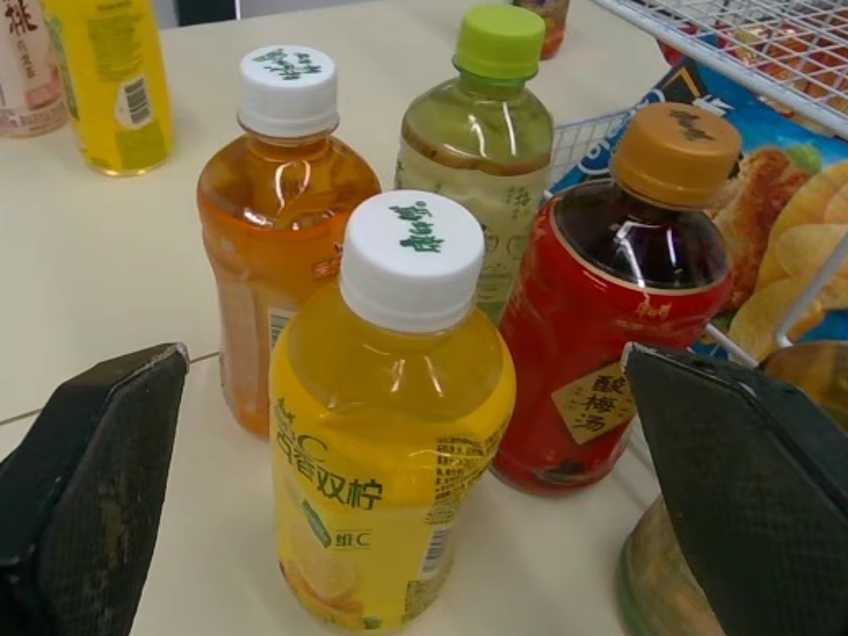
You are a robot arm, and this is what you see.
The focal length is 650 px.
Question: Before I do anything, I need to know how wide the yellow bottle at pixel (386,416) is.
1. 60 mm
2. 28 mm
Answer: 1

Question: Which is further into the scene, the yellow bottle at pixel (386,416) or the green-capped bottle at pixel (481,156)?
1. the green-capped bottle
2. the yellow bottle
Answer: 1

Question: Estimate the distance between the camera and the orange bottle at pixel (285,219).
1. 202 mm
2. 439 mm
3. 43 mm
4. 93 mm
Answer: 1

